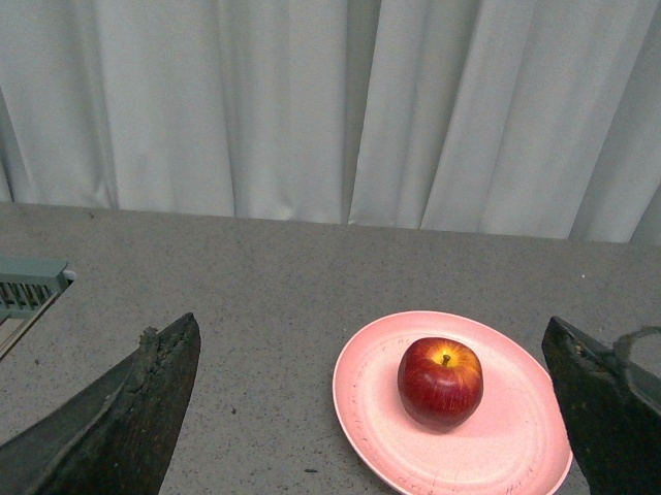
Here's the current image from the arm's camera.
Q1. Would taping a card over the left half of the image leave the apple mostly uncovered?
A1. Yes

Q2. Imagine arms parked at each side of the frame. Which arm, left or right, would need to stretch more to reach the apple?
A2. Left

